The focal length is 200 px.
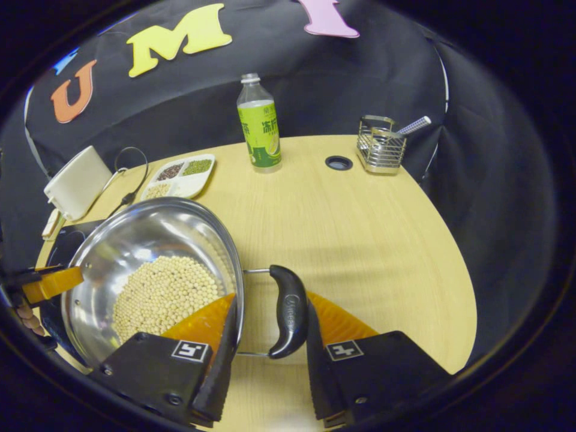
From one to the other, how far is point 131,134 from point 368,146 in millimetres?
724

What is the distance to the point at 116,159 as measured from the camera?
1.583 feet

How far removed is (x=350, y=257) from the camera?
226 millimetres

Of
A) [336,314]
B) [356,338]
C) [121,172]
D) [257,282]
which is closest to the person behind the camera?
[356,338]

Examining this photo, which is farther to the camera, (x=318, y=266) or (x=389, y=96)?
(x=389, y=96)

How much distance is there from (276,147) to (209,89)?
36.4 centimetres

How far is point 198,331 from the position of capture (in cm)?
7.8

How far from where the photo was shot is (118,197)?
1.182 feet

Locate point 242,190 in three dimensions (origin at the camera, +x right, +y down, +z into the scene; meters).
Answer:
(-0.079, -0.052, 0.332)

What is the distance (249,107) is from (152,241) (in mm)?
270

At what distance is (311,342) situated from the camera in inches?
3.11

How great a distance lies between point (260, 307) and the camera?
7.38 inches

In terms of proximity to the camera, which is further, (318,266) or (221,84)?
(221,84)

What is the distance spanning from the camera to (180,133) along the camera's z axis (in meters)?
0.515

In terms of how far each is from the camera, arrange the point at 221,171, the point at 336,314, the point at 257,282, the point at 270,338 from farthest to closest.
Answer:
the point at 221,171, the point at 257,282, the point at 270,338, the point at 336,314

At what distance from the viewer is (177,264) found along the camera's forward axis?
21.6 centimetres

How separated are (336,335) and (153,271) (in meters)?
0.247

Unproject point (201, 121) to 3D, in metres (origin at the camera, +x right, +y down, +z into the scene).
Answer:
(-0.262, -0.344, 0.499)

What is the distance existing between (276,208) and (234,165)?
0.179 m

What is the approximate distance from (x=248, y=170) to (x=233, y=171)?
0.031 m

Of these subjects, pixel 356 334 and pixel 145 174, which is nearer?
pixel 356 334

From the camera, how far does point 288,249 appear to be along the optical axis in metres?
0.240

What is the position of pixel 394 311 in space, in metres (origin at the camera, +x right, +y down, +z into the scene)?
(0.124, 0.119, 0.169)
